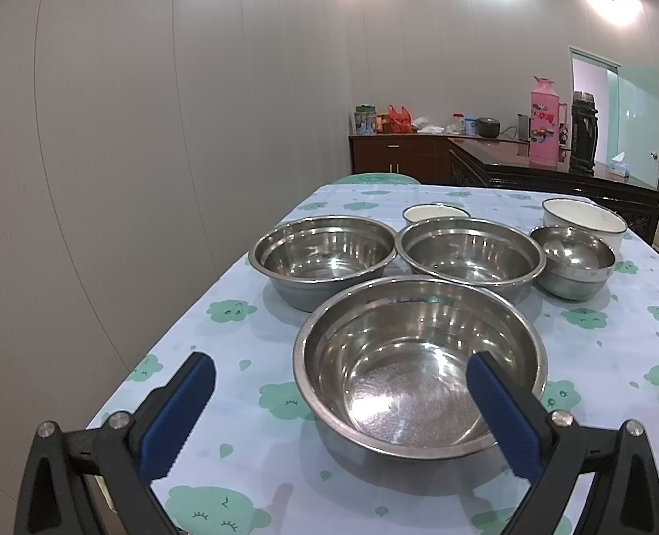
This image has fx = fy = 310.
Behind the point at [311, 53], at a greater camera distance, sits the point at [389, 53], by 3.2 feet.
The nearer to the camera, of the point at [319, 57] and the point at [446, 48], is the point at [319, 57].
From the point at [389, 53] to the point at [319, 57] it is 4.3 feet.
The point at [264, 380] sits 0.8 feet from the camera.
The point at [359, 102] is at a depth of 9.1 feet.
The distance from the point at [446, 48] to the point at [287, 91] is 7.3 feet.
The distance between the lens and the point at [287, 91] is 4.1 feet.
